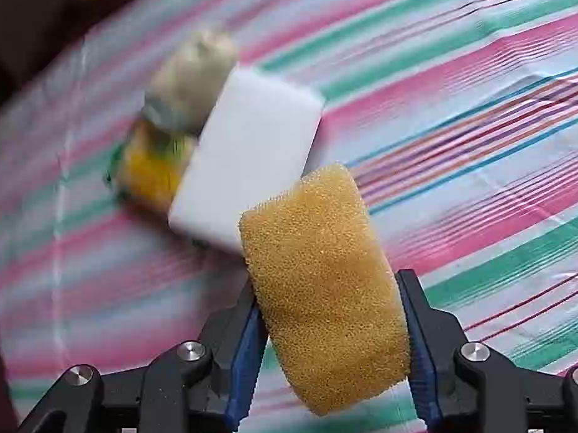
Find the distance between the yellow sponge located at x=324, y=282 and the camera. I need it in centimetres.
It's roughly 9.6 centimetres from the lens.

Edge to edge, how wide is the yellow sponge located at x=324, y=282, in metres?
0.036 metres, roughly.

